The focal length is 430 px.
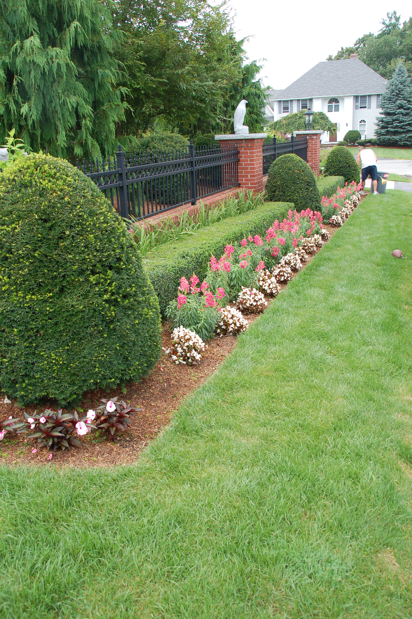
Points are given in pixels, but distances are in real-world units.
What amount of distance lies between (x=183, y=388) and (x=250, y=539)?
1.56m

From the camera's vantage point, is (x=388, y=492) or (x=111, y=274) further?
(x=111, y=274)

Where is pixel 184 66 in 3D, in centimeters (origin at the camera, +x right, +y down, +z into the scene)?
(-48, -554, 992)

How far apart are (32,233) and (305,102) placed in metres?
52.7

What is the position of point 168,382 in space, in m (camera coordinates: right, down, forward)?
(-0.31, 0.61, 3.60)

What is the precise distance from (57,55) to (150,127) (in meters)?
7.74

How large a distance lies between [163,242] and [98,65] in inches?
157

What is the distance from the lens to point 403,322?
15.3 ft

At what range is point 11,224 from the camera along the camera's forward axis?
2727 mm

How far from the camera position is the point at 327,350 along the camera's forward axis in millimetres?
3992

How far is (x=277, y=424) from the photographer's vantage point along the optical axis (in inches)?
116

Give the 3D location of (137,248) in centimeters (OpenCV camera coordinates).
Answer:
(-50, -45, 319)

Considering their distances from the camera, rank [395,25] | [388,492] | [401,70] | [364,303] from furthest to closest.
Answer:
[395,25]
[401,70]
[364,303]
[388,492]

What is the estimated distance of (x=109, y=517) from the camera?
2221 mm

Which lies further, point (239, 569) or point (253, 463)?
point (253, 463)

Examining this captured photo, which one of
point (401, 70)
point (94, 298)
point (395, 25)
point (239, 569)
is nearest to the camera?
point (239, 569)

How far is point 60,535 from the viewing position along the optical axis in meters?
2.09

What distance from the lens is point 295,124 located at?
34.2 metres

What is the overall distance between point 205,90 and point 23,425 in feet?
33.4

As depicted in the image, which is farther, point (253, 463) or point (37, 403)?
point (37, 403)

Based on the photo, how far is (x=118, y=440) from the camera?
113 inches

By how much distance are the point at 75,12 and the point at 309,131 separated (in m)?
9.53

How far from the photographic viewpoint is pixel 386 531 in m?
2.13
